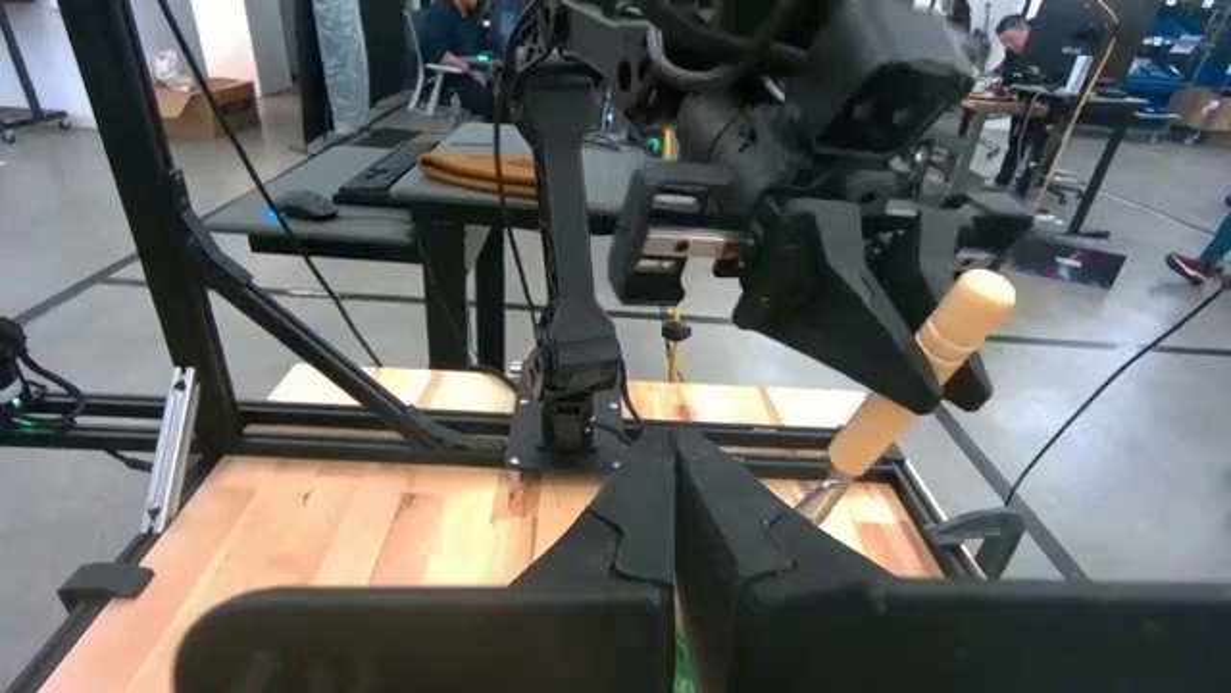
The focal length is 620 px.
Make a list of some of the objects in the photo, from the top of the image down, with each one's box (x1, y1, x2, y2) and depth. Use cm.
- computer monitor: [1021, 0, 1108, 90], 406.6 cm
- cardboard box: [156, 77, 260, 141], 497.4 cm
- cardboard box: [1169, 87, 1231, 133], 562.8 cm
- gray desk: [1014, 87, 1146, 239], 399.9 cm
- black keyboard: [333, 141, 437, 206], 117.7 cm
- gray desk: [204, 146, 504, 368], 106.9 cm
- brown folded cloth: [417, 152, 537, 200], 104.6 cm
- black computer mouse: [275, 191, 339, 221], 108.9 cm

